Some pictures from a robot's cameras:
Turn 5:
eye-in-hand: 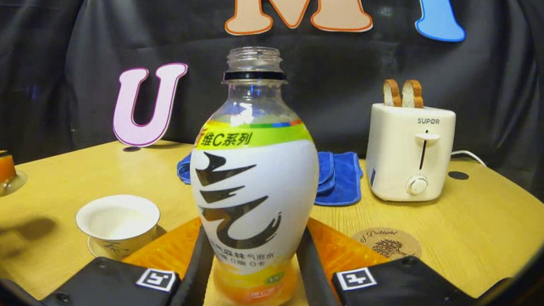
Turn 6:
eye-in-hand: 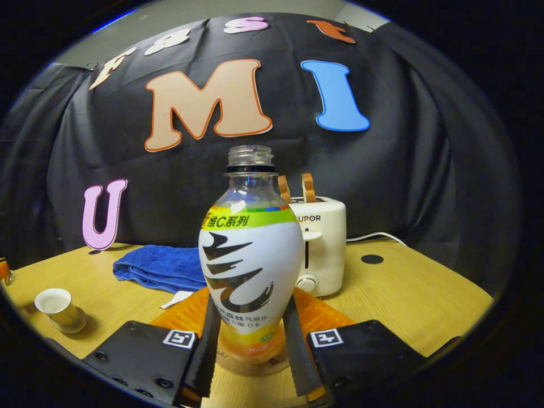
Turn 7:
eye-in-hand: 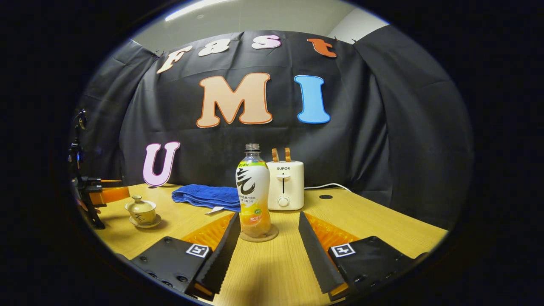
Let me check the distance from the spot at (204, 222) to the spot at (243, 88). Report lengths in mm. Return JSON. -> {"value_mm": 680}
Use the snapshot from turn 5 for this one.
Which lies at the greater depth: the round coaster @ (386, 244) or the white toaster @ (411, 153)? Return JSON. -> {"value": "white toaster"}
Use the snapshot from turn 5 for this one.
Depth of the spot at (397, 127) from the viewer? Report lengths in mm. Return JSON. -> {"value_mm": 302}
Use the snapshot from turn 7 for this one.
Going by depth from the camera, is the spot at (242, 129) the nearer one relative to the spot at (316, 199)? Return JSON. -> {"value": false}
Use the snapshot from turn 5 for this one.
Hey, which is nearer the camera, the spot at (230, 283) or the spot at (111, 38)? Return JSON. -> {"value": "spot at (230, 283)"}
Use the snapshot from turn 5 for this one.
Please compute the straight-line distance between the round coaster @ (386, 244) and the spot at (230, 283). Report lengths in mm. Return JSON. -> {"value_mm": 206}
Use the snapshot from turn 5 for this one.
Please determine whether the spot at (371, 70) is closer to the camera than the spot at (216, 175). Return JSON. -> {"value": false}
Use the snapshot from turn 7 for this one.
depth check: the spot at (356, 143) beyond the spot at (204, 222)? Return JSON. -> {"value": true}
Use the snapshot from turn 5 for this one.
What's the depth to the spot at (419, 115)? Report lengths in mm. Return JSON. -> {"value_mm": 275}
